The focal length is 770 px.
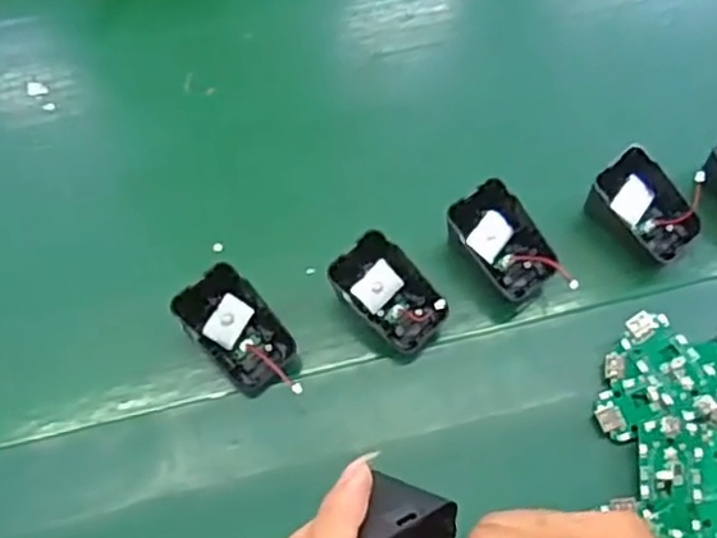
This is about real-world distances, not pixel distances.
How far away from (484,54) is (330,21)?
117 mm

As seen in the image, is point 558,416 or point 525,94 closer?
point 558,416

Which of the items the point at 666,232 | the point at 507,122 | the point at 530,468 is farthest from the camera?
the point at 507,122

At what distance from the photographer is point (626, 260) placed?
0.487 m

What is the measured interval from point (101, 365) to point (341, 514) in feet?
0.904

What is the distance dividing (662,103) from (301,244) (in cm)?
26.4

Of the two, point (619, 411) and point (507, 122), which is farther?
point (507, 122)

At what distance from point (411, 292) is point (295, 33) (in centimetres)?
23.6

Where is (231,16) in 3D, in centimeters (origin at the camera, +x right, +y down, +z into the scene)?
(-9.5, -18.7, 59.0)

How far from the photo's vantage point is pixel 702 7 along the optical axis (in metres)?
0.580

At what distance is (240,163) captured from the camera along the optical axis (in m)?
0.545

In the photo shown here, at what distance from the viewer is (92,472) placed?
428 mm

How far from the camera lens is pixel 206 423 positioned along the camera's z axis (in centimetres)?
44.2

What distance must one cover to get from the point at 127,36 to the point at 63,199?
139 mm

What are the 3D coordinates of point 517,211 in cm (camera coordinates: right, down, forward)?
(9.8, -3.4, 47.2)

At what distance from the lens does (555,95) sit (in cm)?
54.2

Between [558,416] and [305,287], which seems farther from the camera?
[305,287]

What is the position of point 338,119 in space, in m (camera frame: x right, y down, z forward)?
(-0.014, -0.105, 0.558)

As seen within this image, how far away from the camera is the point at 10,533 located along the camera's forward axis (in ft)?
1.354

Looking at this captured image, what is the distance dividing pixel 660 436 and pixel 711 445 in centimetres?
2.7

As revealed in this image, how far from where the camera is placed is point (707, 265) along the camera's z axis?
48.2 centimetres

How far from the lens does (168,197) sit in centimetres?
53.4

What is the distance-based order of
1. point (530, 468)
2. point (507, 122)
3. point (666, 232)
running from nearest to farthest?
point (530, 468) < point (666, 232) < point (507, 122)
